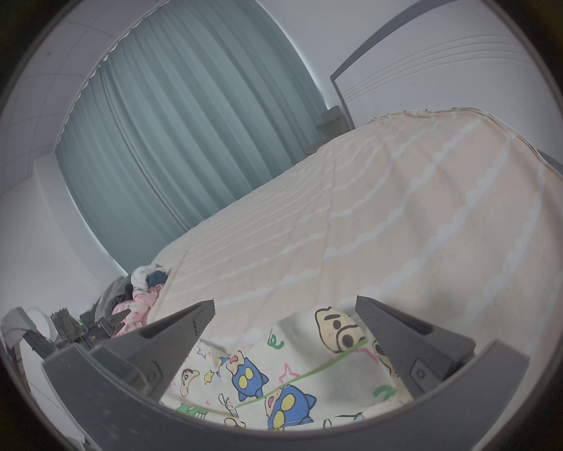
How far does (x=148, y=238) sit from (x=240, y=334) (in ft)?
6.529

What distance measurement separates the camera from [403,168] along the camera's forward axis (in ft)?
0.626

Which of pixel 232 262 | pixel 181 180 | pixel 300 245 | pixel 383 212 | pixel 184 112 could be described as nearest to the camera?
pixel 383 212

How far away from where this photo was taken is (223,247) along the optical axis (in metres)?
0.490

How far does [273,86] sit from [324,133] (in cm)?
61.1

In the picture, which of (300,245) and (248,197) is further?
(248,197)

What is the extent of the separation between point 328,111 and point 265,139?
22.45 inches

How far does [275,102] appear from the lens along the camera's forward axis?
1.052 m

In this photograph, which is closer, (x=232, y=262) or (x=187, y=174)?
(x=232, y=262)

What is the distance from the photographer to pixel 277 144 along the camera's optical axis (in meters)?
1.198

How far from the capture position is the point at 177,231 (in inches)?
56.24

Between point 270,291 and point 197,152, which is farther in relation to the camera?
point 197,152

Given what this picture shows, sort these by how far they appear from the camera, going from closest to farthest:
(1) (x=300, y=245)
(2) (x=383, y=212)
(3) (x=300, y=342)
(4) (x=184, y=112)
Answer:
(3) (x=300, y=342) → (2) (x=383, y=212) → (1) (x=300, y=245) → (4) (x=184, y=112)

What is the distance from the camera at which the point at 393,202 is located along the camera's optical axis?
0.646 feet

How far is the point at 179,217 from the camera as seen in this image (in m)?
1.354

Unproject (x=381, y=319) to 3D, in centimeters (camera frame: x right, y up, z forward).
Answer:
(5.3, -4.9, 6.3)

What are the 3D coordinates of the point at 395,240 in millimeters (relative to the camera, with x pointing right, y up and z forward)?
(145, -19, 165)

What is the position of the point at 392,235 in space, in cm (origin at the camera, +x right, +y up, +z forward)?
(14.6, -1.3, 17.1)

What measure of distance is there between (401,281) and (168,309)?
1.729 ft

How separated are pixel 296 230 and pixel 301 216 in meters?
0.055

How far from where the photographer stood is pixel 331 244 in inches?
9.00

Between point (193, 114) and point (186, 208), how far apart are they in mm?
862

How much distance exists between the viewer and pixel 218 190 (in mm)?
1301
